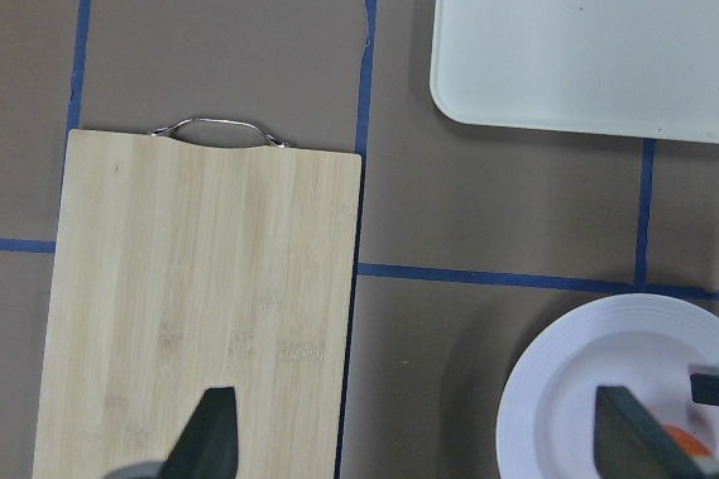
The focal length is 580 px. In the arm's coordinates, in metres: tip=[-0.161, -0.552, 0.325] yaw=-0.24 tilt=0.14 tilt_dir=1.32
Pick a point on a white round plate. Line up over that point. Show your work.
White round plate: at (643, 344)
Spot straight below the gripper: (379, 276)
Gap right in the image ≈ 0.210 m
Gap up in the image ≈ -0.054 m
Image right, in the arm's axes = (cos(yaw), sin(yaw)) = (cos(-0.24), sin(-0.24)) = (0.971, -0.238)
Image up, in the arm's axes = (-sin(yaw), cos(yaw)) = (0.238, 0.971)
Move = gap right × image right + gap up × image up = 0.210 × (0.971, -0.238) + (-0.054) × (0.238, 0.971) = (0.191, -0.102) m
New position = tip + move = (-0.161, -0.552) + (0.191, -0.102) = (0.030, -0.654) m
Distance to move = √(0.191² + (-0.102)²) = 0.217 m
Lined up already (within 0.02 m)? 0.217 ≥ 0.02, so no
